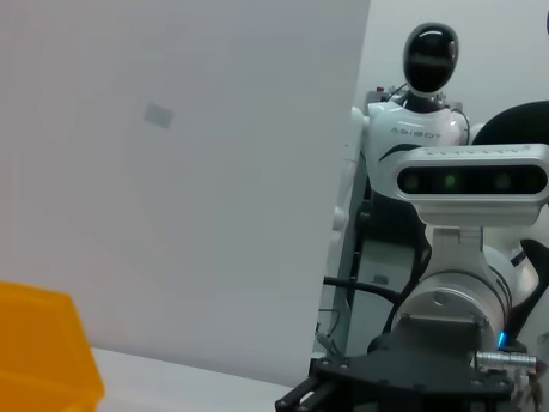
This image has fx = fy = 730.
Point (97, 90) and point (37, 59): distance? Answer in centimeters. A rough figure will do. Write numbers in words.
Seven centimetres.

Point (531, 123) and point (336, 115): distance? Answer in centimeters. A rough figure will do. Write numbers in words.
One hundred twelve centimetres.

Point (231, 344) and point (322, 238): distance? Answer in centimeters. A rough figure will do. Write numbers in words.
Fifteen centimetres.

